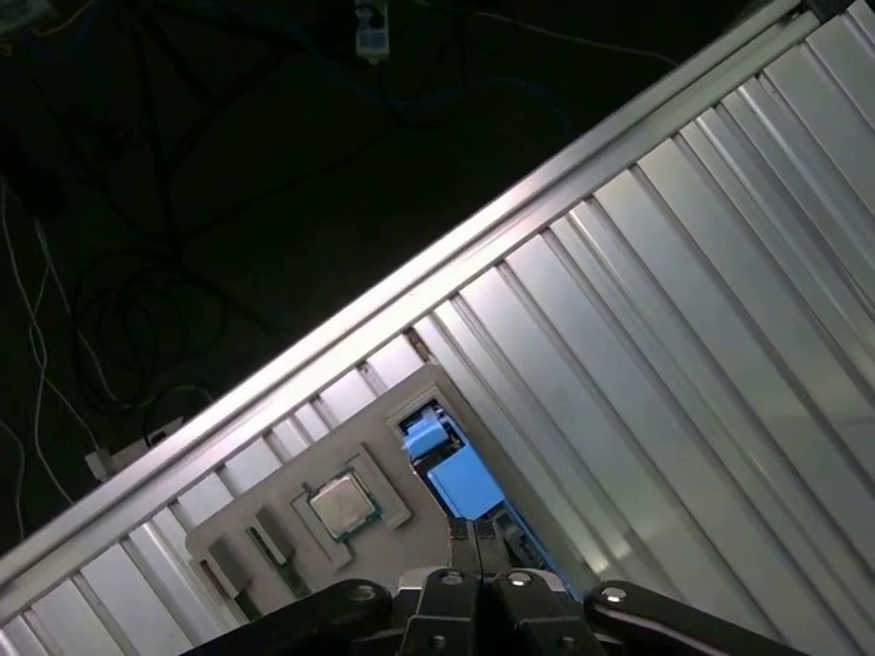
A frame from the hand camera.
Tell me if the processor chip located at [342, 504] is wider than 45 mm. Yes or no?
no
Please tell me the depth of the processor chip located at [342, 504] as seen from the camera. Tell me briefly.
About 348 mm.
